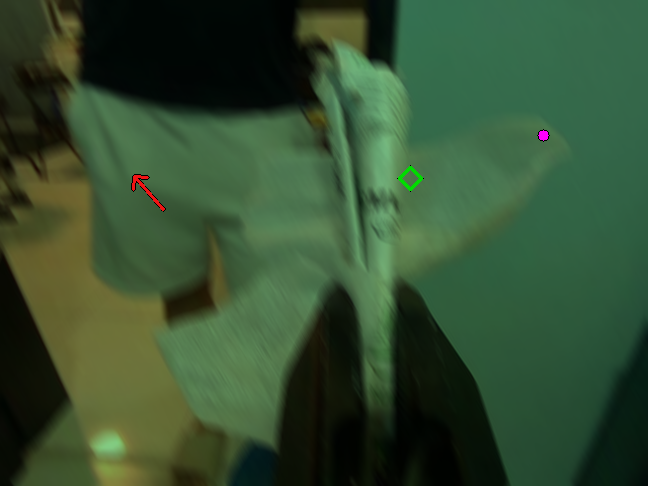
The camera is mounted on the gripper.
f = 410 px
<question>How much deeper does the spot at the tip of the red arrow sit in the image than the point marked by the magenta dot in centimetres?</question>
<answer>About 46.9 cm</answer>
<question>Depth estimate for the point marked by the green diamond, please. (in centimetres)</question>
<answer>About 12.8 cm</answer>
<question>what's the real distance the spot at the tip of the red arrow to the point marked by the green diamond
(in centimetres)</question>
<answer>About 55.1 cm</answer>
